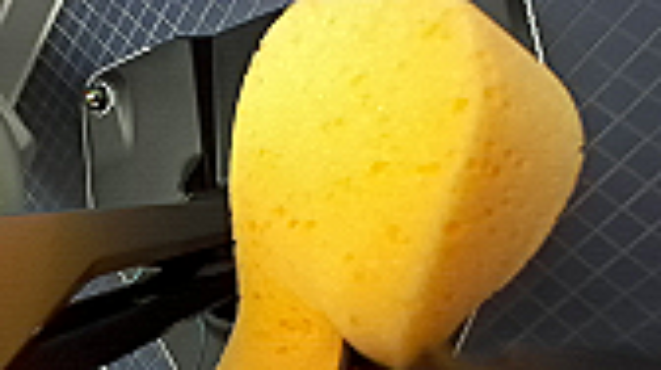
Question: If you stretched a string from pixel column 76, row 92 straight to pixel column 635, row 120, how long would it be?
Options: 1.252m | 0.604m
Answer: 1.252m

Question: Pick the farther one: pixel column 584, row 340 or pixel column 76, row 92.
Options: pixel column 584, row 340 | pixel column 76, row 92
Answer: pixel column 76, row 92

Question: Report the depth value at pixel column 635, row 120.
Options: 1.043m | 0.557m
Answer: 0.557m

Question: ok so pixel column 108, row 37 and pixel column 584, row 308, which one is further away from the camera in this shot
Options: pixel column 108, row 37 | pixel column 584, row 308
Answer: pixel column 108, row 37

